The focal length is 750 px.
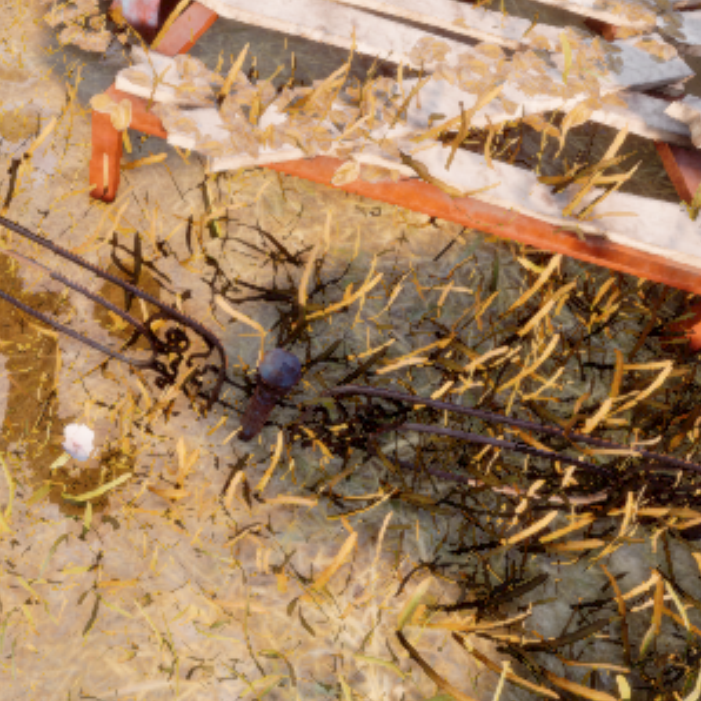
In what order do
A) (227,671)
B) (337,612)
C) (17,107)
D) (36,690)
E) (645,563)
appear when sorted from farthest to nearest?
(17,107) → (645,563) → (337,612) → (227,671) → (36,690)

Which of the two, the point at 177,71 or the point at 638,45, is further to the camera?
the point at 638,45

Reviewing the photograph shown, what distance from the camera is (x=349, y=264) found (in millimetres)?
3783

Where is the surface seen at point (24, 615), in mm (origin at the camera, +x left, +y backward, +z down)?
(1234, -2767, 990)

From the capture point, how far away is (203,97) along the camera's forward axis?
331 centimetres

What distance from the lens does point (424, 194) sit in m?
3.54

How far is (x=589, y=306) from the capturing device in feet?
13.3

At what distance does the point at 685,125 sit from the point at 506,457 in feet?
6.55

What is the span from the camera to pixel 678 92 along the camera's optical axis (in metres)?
4.44

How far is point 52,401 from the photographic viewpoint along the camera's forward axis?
3.15 metres

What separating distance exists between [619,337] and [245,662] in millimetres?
2532

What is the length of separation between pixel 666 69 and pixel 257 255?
2443 millimetres

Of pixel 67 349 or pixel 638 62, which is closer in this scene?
pixel 67 349

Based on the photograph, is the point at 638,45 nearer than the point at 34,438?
No

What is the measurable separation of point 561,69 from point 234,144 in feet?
6.36

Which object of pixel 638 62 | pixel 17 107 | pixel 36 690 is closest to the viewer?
pixel 36 690

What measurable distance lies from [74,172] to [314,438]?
2.01 metres

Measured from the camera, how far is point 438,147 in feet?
11.9

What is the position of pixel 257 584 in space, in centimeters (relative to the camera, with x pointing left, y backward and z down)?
(39, -307, 91)

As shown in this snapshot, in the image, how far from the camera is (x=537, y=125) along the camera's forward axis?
4.89 m

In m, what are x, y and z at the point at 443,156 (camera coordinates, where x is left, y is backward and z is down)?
(-0.41, -3.62, -0.93)

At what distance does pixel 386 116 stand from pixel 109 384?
71.3 inches

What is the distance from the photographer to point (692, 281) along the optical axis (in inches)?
150
